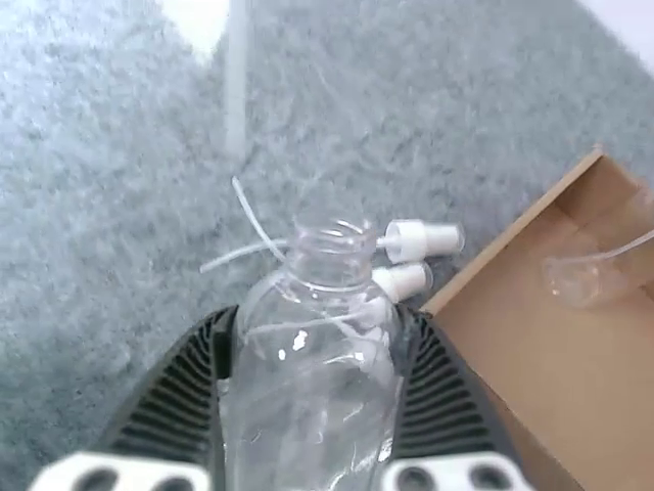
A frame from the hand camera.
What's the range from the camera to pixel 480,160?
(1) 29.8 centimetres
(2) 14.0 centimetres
1
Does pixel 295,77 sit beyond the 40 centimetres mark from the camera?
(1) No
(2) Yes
1
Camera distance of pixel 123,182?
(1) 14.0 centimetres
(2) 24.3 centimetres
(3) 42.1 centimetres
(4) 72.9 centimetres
2
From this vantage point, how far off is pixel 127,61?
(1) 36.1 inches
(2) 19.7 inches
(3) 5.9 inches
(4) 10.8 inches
4
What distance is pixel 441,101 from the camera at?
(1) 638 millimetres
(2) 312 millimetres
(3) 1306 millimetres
2
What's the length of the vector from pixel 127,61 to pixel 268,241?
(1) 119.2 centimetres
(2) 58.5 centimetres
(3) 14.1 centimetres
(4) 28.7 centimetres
3
